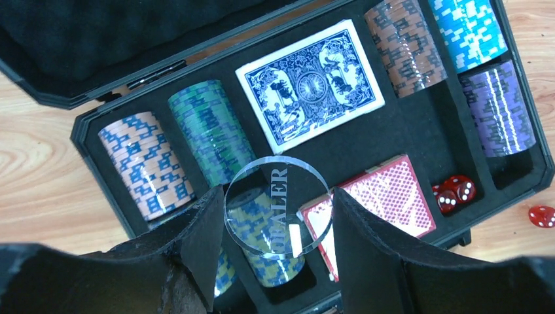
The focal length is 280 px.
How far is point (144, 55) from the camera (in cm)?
19.1
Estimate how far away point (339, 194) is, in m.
0.131
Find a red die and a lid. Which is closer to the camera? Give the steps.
Red die: at (459, 183), depth: about 23.5 cm
Lid: at (84, 47), depth: about 18.1 cm
Compare the depths: 18.1 < 23.5
Answer: lid
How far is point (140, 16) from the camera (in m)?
0.181
